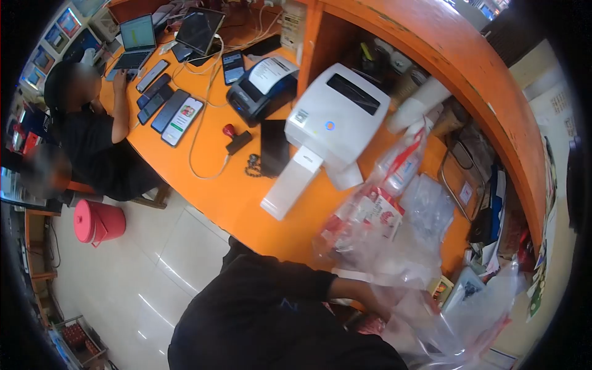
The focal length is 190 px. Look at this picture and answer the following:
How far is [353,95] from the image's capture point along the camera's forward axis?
374mm

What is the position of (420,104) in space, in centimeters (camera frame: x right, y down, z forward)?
(33.5, -20.7, 38.3)

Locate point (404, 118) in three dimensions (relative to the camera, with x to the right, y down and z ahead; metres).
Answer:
(0.322, -0.188, 0.455)

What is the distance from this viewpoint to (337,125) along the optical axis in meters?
0.373

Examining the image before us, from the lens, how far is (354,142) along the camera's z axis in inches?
14.73

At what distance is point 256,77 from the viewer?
445 millimetres

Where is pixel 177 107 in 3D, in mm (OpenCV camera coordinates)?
(-378, -252, 508)

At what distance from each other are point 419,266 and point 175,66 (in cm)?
109.1

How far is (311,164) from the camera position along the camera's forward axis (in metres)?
0.444

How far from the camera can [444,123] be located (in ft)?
1.577

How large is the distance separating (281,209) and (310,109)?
0.791ft

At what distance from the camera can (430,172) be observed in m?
0.519

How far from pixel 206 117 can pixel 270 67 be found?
0.798 feet

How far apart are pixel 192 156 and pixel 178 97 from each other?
0.764ft

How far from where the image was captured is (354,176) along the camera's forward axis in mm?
489

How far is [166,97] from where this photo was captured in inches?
20.23

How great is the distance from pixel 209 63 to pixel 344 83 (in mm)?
485

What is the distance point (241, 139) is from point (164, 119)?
294 mm
